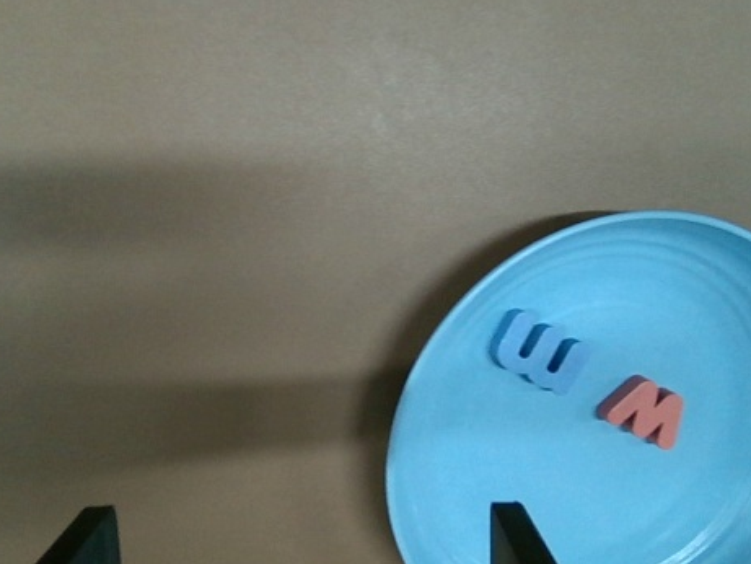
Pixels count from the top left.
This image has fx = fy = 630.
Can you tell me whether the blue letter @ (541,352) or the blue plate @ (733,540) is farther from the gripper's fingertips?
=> The blue plate
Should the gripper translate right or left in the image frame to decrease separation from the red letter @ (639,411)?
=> Right
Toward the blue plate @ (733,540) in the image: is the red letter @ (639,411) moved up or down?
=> Down
